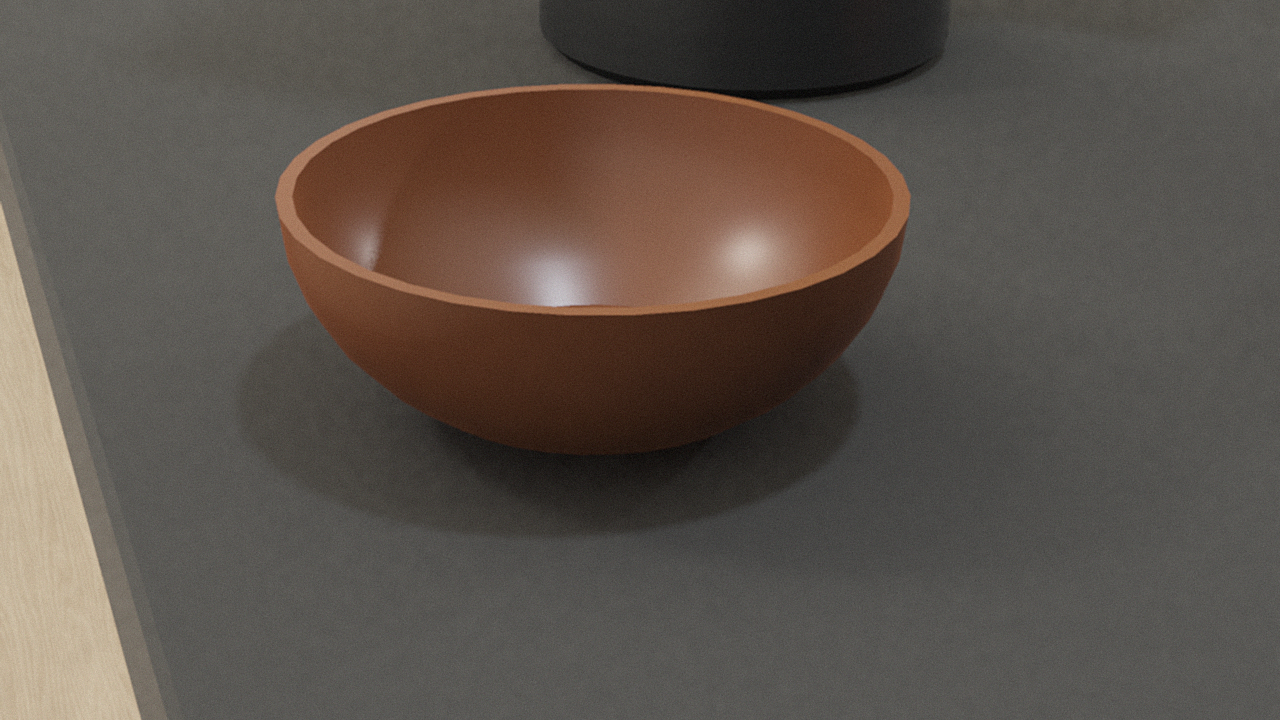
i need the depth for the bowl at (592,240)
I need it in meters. About 0.487 metres.
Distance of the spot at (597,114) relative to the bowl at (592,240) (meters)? I'd say 0.026 metres.
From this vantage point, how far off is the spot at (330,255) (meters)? Maybe 0.406 metres.
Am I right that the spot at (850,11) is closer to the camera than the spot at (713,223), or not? No
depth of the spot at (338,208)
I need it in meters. I'd estimate 0.458 metres.
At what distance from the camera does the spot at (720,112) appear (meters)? Looks like 0.482 metres.
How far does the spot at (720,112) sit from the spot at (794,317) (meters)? Roughly 0.094 metres.
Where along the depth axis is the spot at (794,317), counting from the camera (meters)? Depth: 0.399 metres.
